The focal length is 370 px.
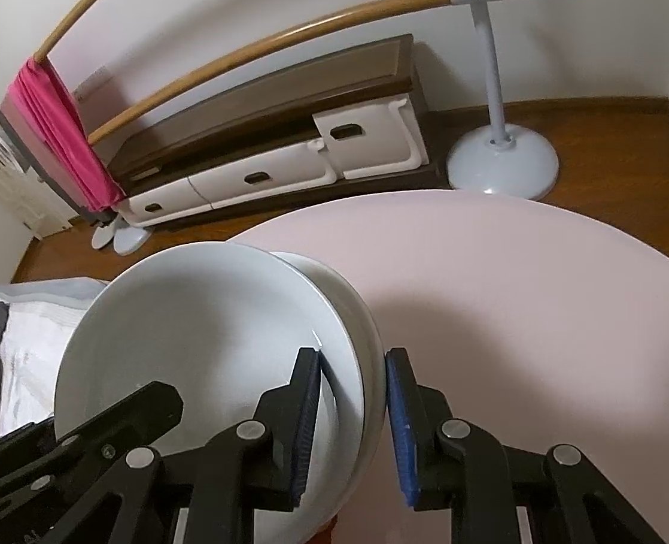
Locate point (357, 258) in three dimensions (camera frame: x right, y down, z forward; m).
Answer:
(0.013, -0.008, 0.212)

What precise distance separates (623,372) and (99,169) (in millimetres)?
1564

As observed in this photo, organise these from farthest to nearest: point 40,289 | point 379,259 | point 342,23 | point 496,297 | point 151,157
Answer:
point 151,157, point 40,289, point 342,23, point 379,259, point 496,297

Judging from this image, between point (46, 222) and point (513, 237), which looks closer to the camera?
point (513, 237)

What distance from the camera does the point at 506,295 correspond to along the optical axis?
163mm

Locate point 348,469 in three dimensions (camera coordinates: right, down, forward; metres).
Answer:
(0.003, 0.054, 0.091)

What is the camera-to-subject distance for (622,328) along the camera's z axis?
0.422 ft

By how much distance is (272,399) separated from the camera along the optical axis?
0.086m

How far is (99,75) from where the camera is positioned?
1167 mm

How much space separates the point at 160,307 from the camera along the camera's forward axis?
0.434ft

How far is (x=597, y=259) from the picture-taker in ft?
0.490

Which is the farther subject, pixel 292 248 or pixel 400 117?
pixel 400 117

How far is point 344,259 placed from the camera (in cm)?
21.6

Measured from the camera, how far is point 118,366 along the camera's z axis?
0.125 meters

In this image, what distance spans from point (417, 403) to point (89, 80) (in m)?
1.776

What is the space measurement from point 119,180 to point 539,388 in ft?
5.119

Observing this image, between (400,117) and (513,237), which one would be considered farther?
(400,117)

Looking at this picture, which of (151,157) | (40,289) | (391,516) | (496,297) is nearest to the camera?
(391,516)

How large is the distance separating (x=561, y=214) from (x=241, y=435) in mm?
185

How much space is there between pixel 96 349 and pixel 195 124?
4.030 feet

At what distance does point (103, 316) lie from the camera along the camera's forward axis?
11.8 centimetres

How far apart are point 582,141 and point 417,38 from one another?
60.7cm

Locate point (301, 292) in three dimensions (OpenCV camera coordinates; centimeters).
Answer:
(-1.0, 0.6, 10.9)
